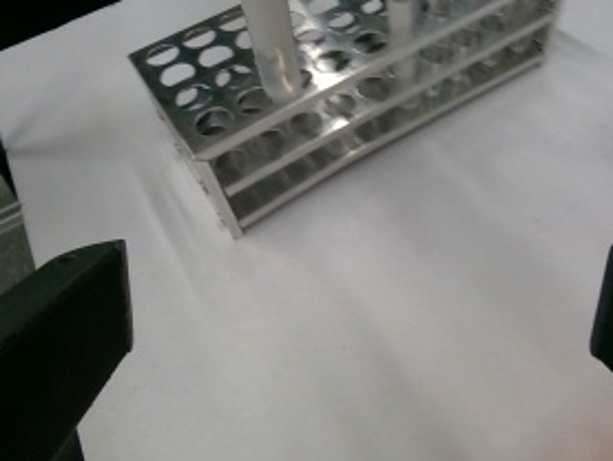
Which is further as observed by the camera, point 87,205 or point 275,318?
point 87,205

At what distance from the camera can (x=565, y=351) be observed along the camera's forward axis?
219 millimetres

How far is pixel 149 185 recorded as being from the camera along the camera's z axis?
12.57 inches

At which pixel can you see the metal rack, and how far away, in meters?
[339,87], 0.241 meters

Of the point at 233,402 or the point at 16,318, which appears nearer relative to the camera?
the point at 16,318

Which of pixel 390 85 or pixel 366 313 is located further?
pixel 390 85

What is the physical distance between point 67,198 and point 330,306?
19.8 cm

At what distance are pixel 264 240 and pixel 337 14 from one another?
13.5cm

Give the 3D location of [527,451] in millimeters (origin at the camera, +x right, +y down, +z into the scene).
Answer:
(92, 92, 200)

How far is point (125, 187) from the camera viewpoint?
0.322 meters

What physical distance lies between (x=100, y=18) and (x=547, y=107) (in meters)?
0.397

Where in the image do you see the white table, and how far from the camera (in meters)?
(419,287), 0.249 meters

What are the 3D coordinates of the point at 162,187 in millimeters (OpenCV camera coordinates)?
(-95, -29, 316)

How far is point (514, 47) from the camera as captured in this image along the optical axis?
313 mm

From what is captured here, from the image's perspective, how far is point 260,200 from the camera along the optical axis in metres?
0.276

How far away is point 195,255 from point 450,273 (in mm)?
143

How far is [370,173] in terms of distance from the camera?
0.295m

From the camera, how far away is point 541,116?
301 millimetres

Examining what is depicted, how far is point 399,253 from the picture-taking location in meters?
0.261
